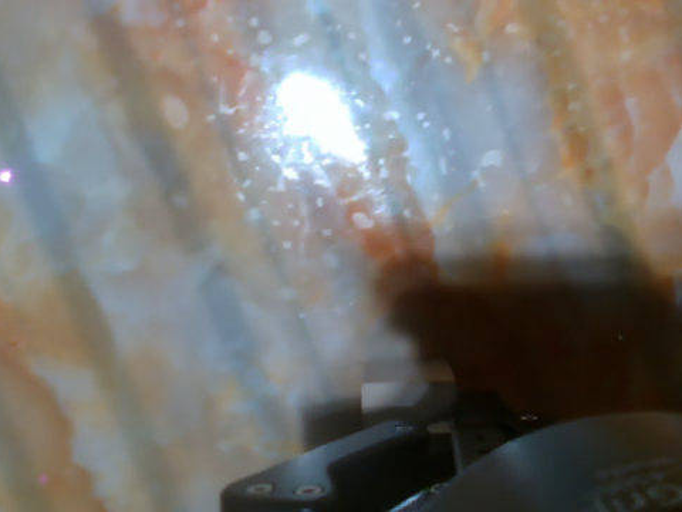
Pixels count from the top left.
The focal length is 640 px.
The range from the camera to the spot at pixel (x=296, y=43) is 217 millimeters.
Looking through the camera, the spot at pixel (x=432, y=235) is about 221 millimeters away.
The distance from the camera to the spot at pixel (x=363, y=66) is 217 millimeters.
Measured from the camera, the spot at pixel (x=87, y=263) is 227 millimeters away.
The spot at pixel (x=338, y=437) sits 229 millimeters from the camera.
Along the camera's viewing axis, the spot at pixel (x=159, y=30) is 219 millimeters out.
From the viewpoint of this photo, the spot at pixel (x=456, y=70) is 216 millimeters away.
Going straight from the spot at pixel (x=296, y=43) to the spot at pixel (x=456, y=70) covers 55 millimeters.
